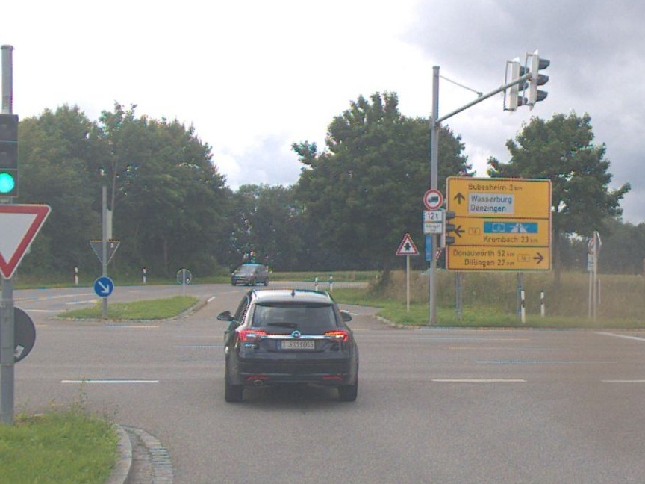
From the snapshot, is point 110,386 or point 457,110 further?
point 457,110

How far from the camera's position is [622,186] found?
182 ft

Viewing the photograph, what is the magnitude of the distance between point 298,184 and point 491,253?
3279cm

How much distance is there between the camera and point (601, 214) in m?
54.2

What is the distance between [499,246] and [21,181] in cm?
4177

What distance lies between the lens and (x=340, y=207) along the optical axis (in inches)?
2618

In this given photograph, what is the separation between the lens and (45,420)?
44.5 feet

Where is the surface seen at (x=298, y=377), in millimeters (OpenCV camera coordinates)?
(-296, 1641, 15428)

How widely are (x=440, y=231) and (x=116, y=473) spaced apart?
27665 mm

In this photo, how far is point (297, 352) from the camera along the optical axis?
617 inches

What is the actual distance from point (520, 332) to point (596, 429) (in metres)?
20.0

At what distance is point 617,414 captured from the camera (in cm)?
1561

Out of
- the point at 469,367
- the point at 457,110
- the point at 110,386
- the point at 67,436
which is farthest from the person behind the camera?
the point at 457,110

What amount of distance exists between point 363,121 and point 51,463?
59570 millimetres

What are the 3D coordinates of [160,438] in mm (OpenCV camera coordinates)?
(-1686, 1967, 12843)

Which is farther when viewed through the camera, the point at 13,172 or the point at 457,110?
the point at 13,172

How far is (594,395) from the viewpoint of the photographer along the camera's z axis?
18.1 m

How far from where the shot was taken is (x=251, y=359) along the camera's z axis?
15.7 m

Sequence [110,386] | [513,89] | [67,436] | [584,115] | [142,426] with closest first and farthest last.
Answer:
[67,436]
[142,426]
[110,386]
[513,89]
[584,115]

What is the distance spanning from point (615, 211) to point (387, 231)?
15190 millimetres

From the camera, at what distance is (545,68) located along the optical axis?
29.0 metres

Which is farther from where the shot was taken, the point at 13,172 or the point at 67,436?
the point at 13,172

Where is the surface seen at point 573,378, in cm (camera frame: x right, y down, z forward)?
(433, 224, 2046)
